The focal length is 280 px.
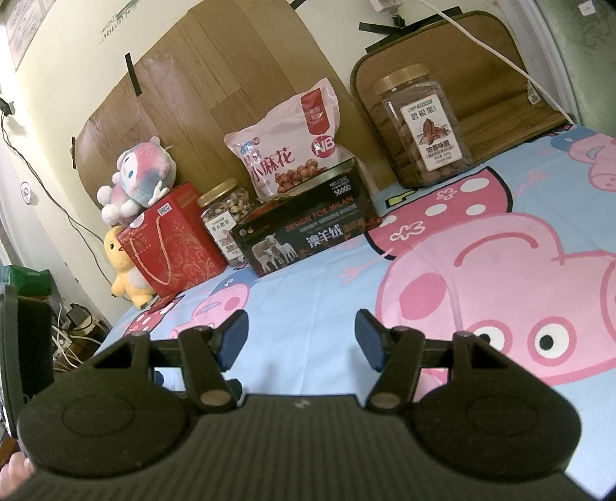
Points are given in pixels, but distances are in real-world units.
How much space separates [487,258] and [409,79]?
26.7cm

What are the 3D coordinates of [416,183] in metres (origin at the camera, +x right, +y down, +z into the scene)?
(0.177, -0.096, 0.402)

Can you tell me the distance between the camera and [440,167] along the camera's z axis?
1.167 feet

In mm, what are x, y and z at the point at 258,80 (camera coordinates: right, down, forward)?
(-80, -327, 494)

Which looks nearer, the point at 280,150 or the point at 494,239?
the point at 494,239

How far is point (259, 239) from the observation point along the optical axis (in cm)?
40.1

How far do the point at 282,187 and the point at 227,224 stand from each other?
0.393ft

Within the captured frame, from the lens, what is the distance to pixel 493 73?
0.379 m

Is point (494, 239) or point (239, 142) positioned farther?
point (239, 142)

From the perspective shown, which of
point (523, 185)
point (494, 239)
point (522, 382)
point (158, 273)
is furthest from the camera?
point (158, 273)

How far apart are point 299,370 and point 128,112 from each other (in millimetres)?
698

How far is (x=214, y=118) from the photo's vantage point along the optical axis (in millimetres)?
544

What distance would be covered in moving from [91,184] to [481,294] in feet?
3.009

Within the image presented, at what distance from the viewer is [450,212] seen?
0.287 meters

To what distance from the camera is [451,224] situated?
0.266 meters

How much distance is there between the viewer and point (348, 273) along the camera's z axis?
302 millimetres

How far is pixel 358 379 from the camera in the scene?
17.9 centimetres

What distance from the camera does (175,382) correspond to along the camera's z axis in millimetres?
268

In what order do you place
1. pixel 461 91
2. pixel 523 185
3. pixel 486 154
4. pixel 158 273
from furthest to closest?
pixel 158 273, pixel 461 91, pixel 486 154, pixel 523 185

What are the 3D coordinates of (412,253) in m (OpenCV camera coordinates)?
(0.109, 0.006, 0.265)

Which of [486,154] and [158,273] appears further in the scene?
[158,273]

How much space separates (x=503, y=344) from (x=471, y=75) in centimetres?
49.8

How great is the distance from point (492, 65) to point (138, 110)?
77.9 cm
